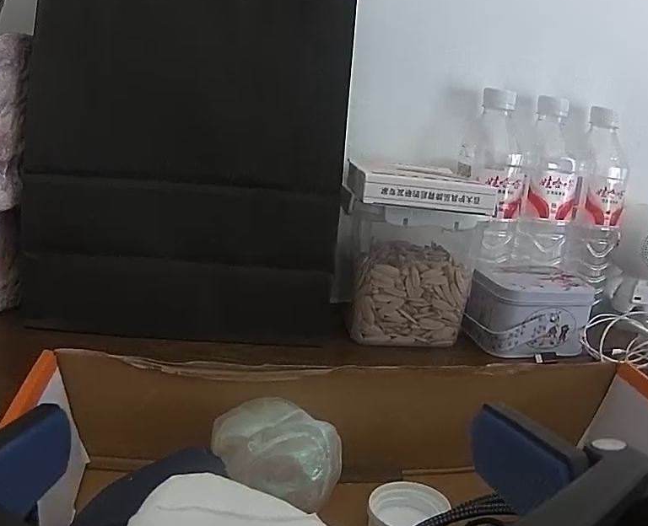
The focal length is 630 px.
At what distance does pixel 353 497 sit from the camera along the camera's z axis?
12.74 inches

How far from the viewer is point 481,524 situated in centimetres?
25.8

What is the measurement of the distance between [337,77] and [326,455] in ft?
0.976

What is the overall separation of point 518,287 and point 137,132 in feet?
1.119

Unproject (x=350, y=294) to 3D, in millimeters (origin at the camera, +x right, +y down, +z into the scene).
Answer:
(24, 29, 574)

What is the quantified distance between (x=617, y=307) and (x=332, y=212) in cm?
36.9

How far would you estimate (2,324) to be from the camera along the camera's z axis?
480mm

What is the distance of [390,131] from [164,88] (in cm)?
23.8

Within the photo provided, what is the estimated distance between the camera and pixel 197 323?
50.7 cm

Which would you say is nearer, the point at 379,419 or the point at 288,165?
the point at 379,419

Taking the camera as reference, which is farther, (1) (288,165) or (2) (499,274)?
(2) (499,274)

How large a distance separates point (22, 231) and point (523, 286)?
1.402 feet

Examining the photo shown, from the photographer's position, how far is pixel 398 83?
597 millimetres

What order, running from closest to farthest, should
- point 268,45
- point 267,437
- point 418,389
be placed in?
point 267,437 < point 418,389 < point 268,45

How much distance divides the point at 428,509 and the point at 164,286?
0.291 meters

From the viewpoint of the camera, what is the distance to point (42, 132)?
455 millimetres

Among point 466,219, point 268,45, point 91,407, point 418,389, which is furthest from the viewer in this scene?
point 466,219

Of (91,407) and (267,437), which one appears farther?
(91,407)

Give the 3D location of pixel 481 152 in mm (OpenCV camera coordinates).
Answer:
(156, -108, 601)

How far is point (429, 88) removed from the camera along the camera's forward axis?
23.69 inches

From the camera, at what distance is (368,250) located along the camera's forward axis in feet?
1.718

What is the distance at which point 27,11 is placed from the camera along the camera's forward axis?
1.673 feet

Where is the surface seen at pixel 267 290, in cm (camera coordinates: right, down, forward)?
(-4.6, 2.2, 50.7)
